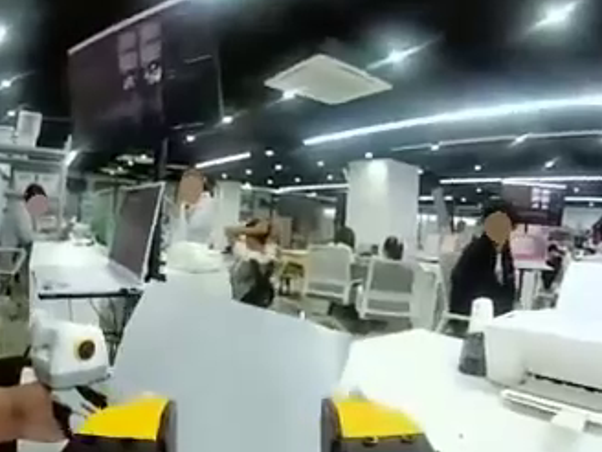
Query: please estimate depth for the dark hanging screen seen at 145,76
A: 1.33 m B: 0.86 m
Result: B
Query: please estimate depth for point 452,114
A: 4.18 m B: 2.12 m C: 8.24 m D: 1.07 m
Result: A
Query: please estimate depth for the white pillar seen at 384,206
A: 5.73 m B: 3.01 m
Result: A
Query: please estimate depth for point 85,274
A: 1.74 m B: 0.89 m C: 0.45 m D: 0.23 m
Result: B
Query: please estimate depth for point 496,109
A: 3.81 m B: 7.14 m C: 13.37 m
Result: A
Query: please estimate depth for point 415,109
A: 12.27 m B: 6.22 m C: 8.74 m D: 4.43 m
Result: D
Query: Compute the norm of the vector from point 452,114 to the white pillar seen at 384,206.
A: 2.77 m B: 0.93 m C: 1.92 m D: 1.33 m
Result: C
